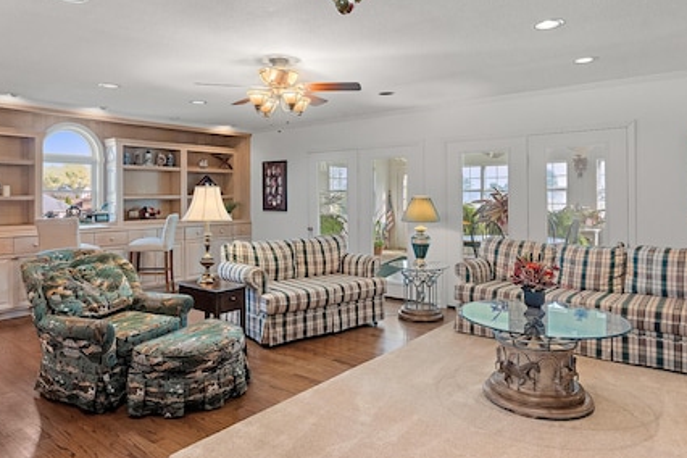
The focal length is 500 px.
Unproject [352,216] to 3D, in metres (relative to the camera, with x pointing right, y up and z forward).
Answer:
(0.12, 0.18, 6.85)

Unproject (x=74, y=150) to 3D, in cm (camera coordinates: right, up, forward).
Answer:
(-351, 103, 649)

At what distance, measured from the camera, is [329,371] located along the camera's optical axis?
383 cm

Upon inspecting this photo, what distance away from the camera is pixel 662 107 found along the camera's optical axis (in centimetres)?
462

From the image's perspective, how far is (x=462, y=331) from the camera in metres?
4.89

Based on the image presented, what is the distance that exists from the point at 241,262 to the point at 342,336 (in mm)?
1214

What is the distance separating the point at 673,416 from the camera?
304cm

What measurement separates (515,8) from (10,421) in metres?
3.82

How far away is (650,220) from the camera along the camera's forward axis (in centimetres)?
477

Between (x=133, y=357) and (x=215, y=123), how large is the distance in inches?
195

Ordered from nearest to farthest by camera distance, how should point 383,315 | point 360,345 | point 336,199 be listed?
1. point 360,345
2. point 383,315
3. point 336,199

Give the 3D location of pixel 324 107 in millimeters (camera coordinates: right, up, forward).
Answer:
(-228, 1489, 6062)

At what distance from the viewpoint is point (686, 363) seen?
147 inches

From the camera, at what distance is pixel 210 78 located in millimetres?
4521

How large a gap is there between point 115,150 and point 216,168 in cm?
183

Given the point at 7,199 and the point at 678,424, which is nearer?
the point at 678,424

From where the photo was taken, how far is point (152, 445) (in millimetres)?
2717

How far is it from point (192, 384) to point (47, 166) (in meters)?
4.55

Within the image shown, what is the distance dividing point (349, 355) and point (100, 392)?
1.90 metres

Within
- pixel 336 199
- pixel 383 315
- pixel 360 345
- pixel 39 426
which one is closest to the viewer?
pixel 39 426

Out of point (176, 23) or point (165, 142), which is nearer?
point (176, 23)

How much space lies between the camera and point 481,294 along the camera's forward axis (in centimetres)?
470

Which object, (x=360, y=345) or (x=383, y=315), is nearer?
(x=360, y=345)
